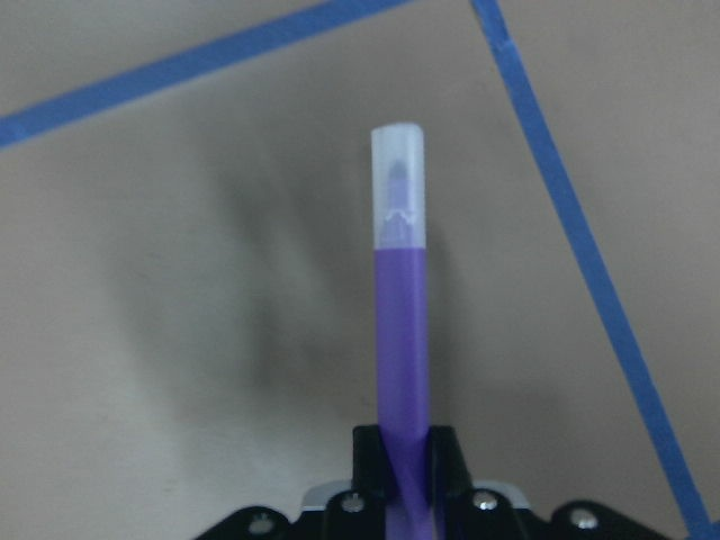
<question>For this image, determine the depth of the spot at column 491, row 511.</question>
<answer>10.9 centimetres</answer>
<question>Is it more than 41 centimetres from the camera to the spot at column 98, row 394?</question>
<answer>nope</answer>
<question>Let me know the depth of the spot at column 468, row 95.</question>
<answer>19.7 centimetres</answer>
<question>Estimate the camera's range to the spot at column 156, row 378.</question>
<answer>18.0 centimetres</answer>
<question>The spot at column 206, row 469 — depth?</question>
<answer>18.2 centimetres</answer>
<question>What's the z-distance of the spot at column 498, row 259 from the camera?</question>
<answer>19.7 centimetres</answer>
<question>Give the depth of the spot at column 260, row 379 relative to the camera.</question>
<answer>18.5 centimetres</answer>
